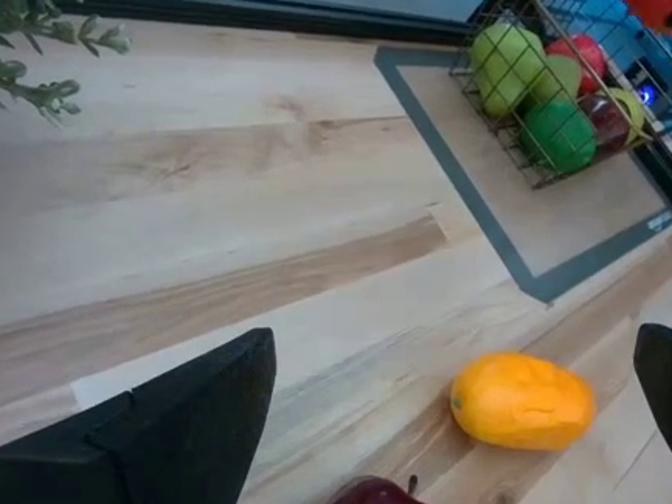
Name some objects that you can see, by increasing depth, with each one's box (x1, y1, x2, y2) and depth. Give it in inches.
yellow fruit: [450, 352, 596, 450]; 11.8 in
green apple: [470, 23, 545, 84]; 19.4 in
yellow fruit: [608, 88, 646, 144]; 24.3 in

